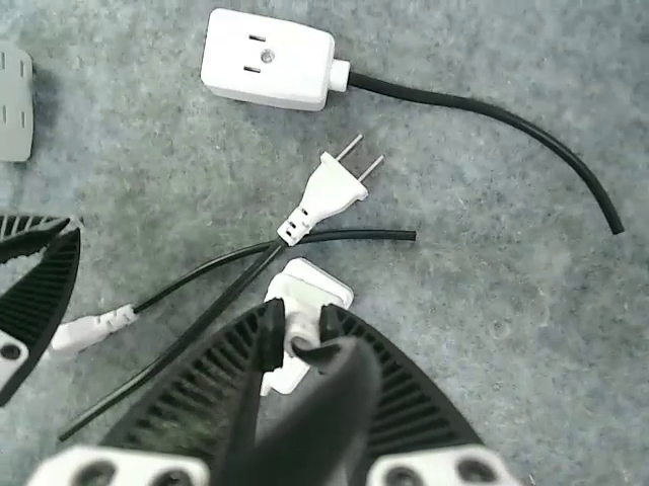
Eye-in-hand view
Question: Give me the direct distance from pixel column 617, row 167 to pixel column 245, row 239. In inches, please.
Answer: 6.1 in

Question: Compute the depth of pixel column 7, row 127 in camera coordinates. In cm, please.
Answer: 19.4 cm

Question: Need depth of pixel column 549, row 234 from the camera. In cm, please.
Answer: 18.7 cm

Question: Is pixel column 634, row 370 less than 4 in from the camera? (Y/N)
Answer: N

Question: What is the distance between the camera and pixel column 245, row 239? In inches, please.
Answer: 7.9 in

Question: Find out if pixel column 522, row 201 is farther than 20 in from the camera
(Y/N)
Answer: N

